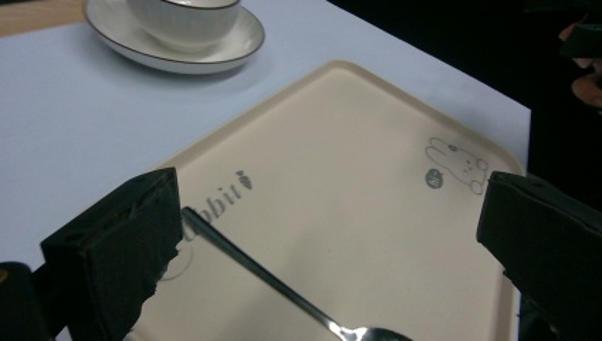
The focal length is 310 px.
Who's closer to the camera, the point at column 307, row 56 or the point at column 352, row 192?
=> The point at column 352, row 192
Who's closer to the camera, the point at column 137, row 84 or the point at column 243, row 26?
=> The point at column 137, row 84
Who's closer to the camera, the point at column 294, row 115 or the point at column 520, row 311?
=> The point at column 520, row 311
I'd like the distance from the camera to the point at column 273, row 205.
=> Approximately 23.5 centimetres
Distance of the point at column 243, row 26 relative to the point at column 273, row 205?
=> Approximately 25.2 centimetres
